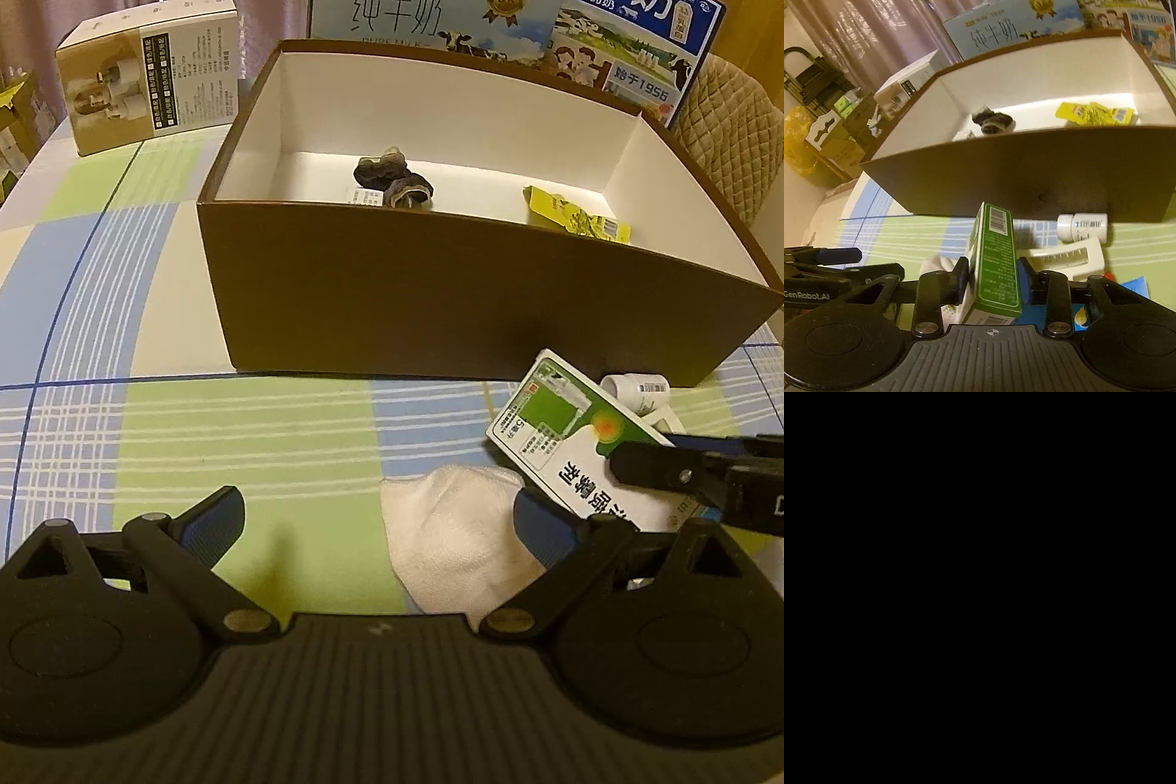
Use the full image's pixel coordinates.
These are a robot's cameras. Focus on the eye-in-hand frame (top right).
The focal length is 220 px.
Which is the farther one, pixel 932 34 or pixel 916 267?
pixel 932 34

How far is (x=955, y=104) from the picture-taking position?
43.3 cm

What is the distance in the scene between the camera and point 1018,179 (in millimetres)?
188

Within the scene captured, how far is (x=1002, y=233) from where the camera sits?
14.5 centimetres

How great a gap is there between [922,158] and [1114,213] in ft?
0.617

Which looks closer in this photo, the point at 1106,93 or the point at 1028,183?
the point at 1028,183

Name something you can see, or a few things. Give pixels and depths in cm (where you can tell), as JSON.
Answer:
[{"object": "white pill bottle", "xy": [1082, 230], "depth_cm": 18.3}, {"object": "blue packet", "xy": [1135, 286]}]

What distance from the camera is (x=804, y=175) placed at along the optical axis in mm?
1261

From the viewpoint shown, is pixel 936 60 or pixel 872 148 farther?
pixel 936 60

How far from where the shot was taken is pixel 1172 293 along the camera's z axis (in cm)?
12.5

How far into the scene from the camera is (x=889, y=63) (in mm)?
1334

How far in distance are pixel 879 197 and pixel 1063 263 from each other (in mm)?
376

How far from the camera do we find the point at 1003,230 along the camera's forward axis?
14.8 centimetres

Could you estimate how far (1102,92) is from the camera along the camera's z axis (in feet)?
1.011

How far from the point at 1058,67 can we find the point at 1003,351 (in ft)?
1.233

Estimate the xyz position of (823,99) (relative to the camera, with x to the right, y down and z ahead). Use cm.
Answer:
(-123.2, -76.9, 133.4)

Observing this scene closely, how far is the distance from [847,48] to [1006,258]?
193.1 cm

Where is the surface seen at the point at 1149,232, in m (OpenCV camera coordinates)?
(0.161, 0.033, 0.169)
